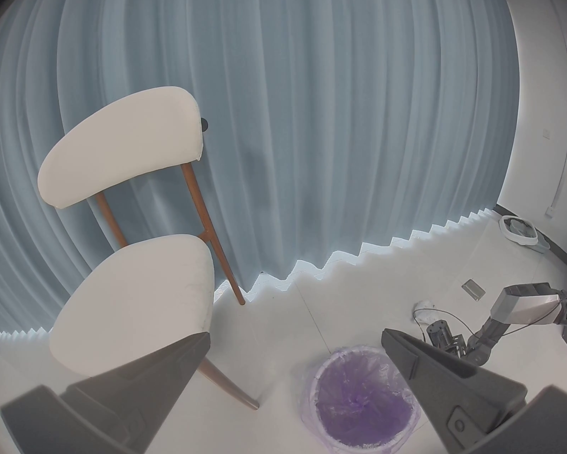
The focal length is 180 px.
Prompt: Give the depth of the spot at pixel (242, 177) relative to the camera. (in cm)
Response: I'd say 63.4 centimeters.

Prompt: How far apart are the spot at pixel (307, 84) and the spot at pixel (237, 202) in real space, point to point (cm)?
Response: Estimated: 46.1 centimeters.

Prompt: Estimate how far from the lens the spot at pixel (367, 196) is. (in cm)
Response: Roughly 74.8 centimeters from the viewpoint.

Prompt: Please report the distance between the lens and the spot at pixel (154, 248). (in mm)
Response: The spot at pixel (154, 248) sits about 405 millimeters away.

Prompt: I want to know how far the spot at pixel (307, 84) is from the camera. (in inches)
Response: Its depth is about 20.3 inches.

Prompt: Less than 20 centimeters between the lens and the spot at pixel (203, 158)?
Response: No.

